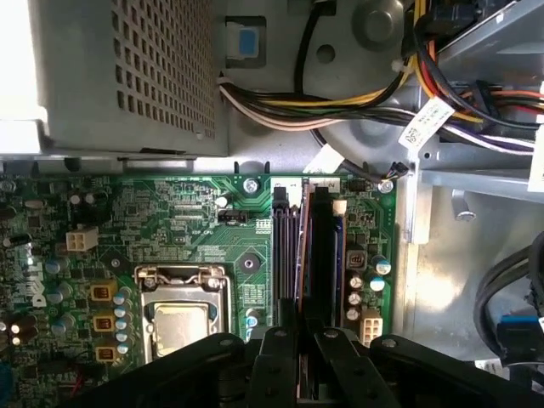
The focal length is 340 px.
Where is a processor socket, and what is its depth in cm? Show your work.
Position in the image: (185, 297)
Edges: (141, 314), (230, 303)
Span in the image = √((230 - 141)² + (314 - 303)²) = 90 px
Real span ≈ 5.0 cm
Depth = focal length × real span / span in the image = 340 × 5.0 / 90 = 18.9 cm
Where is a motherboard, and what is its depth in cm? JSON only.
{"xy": [125, 268], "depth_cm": 18.9}
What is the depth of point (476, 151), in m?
0.181
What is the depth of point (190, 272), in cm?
18.7
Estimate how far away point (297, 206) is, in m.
0.174
